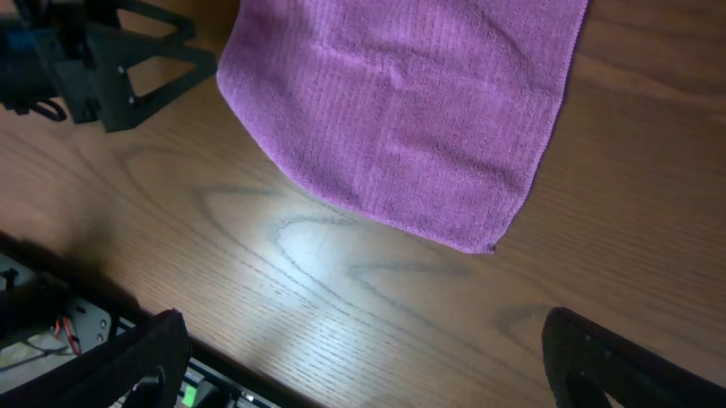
<question>How far is it from the fingertips to the purple cloth at <394, 95>?
A: 272 mm
B: 63 mm
C: 131 mm</question>
<answer>A: 272 mm</answer>
